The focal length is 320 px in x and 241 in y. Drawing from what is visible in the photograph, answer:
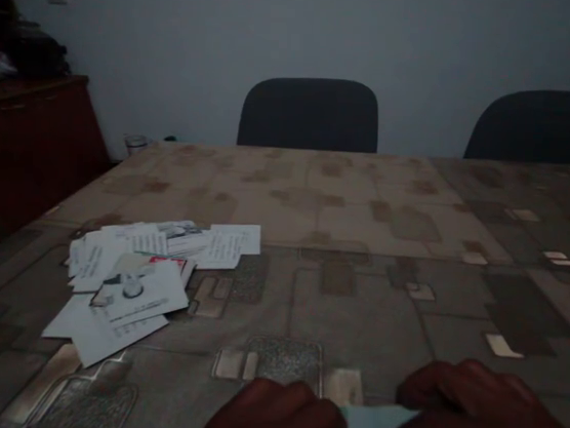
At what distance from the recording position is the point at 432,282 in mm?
393

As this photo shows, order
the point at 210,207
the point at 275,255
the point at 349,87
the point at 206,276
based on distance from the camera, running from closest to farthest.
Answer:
the point at 206,276 → the point at 275,255 → the point at 210,207 → the point at 349,87

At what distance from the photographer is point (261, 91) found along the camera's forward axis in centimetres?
87.1

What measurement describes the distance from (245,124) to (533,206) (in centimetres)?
71.6

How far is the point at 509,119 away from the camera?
1490 millimetres

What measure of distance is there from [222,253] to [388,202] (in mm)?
293

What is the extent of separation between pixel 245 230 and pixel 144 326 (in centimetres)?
18.7

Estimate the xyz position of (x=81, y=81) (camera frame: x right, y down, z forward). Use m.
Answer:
(-0.996, -0.851, 1.429)

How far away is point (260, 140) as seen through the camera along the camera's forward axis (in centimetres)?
88.5

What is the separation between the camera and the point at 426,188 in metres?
0.593

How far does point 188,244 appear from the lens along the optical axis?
418mm

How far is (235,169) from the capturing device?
2.038ft

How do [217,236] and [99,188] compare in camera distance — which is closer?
[217,236]

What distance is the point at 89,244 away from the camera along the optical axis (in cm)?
40.0

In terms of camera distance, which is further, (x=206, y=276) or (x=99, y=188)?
(x=99, y=188)

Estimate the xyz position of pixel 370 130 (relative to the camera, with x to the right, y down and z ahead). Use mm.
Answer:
(246, -314, 885)

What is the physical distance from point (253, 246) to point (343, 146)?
567 mm

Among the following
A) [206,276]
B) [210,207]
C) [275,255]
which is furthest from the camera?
[210,207]

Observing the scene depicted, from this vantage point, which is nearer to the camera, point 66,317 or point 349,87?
point 66,317

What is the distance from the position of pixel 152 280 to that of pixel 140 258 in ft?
0.131

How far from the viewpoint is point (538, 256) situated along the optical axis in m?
0.440

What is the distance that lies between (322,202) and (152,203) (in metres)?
0.270

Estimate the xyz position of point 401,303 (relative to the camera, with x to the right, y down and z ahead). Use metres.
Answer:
(0.121, 0.120, 0.366)
